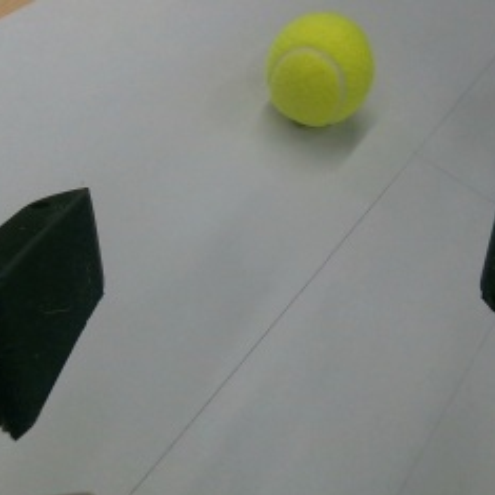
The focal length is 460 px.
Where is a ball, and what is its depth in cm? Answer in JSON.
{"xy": [321, 68], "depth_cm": 25.5}
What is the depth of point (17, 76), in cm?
30.6
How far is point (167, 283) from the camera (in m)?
0.243
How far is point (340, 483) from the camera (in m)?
0.203
